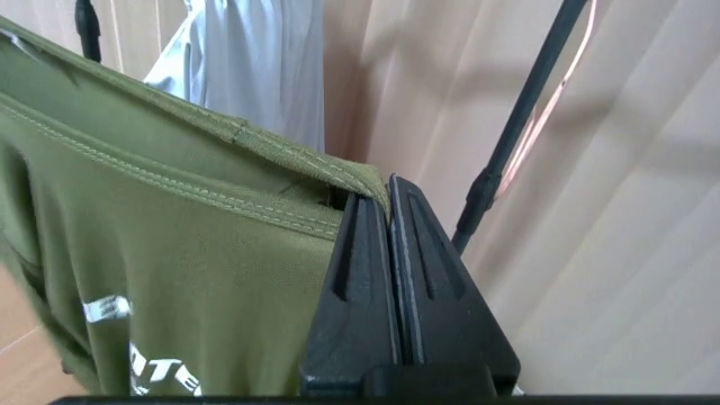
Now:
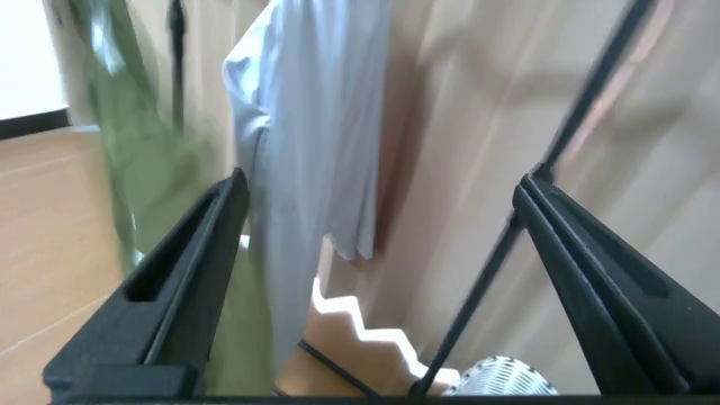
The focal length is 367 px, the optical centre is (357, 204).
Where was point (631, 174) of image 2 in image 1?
[571, 165]
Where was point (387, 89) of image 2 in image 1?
[330, 88]
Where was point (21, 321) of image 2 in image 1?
out of view
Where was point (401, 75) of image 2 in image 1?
[343, 74]
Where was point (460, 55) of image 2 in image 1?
[402, 52]
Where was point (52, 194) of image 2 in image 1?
out of view
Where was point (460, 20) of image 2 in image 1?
[400, 16]
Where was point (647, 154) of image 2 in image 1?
[584, 145]
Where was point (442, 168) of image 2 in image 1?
[392, 166]
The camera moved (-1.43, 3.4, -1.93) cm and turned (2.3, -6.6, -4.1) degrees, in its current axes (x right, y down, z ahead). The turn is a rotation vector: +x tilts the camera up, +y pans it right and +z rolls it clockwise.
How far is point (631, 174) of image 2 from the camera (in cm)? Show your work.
Same point in image 1: (571, 165)
Lens distortion: small
Corrected for the turn = (571, 165) rotated by (-2.3, 6.6, 4.1) degrees = (633, 195)
Shift in y = 195 - 174 = 21 px
Pixels from centre = 195 - 204 = -9 px
Depth = (focal length × move down - pixels from centre × move ahead) / shift = (367 × 3.4 - (-9) × (-1.93)) / 21 = (1247.8 - 17.37) / 21 = 1230.43 / 21 = 58.6 cm
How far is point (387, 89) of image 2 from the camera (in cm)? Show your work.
Same point in image 1: (330, 88)
Lens distortion: small
Corrected for the turn = (330, 88) rotated by (-2.3, 6.6, 4.1) degrees = (380, 104)
Shift in y = 104 - 89 = 15 px
Pixels from centre = 104 - 204 = -100 px
Depth = (focal length × move down - pixels from centre × move ahead) / shift = (367 × 3.4 - (-100) × (-1.93)) / 15 = (1247.8 - 193) / 15 = 1054.8 / 15 = 70.3 cm
